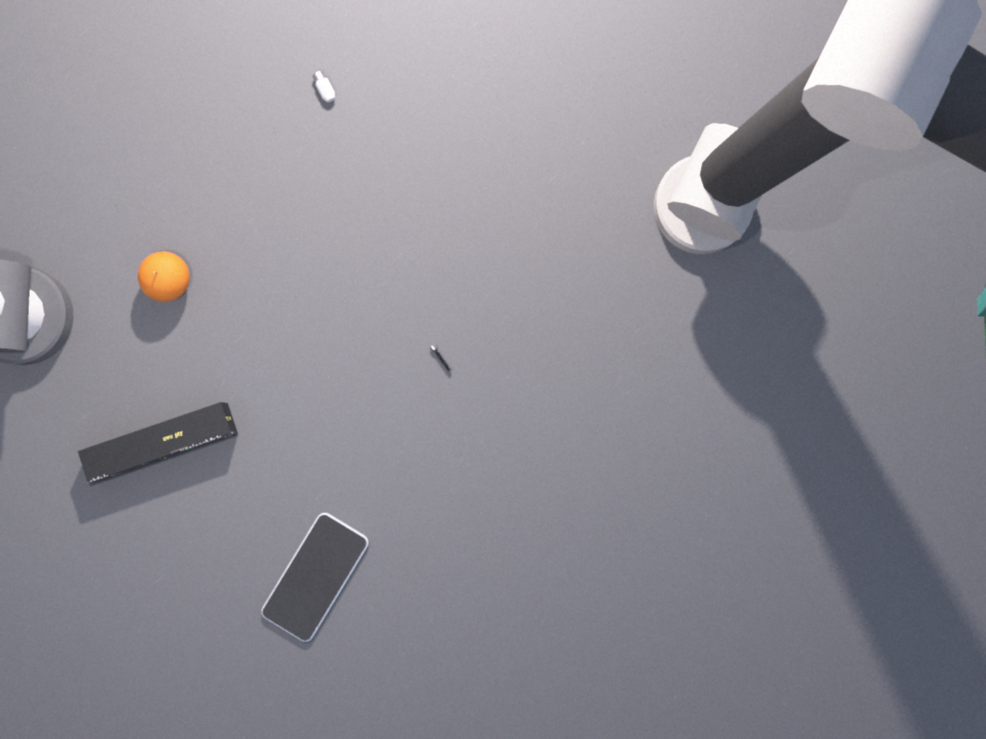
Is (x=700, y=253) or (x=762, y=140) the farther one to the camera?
(x=700, y=253)

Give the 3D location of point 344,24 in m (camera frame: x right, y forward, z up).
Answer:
(-0.205, 1.500, 0.477)

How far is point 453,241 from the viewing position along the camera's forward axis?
1.480 meters

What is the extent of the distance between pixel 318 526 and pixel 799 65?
0.909 metres

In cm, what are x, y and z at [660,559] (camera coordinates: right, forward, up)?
(22.3, 145.2, -25.4)

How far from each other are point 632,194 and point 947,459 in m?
0.555

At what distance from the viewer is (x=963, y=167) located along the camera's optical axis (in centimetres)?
148.7

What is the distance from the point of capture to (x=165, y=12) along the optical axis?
1.501 metres

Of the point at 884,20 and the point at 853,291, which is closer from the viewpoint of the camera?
the point at 884,20

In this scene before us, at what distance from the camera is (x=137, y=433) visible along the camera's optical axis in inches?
56.04

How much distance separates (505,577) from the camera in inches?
57.11

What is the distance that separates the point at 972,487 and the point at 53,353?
1.247 m

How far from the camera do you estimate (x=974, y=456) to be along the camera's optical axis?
4.795ft

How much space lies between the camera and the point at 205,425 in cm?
142.4

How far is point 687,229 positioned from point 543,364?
0.860 feet

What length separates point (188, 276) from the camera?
1444 millimetres

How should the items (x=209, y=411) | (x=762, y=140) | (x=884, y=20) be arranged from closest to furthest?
(x=884, y=20), (x=762, y=140), (x=209, y=411)

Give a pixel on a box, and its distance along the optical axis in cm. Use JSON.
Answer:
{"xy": [157, 442], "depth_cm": 142.3}
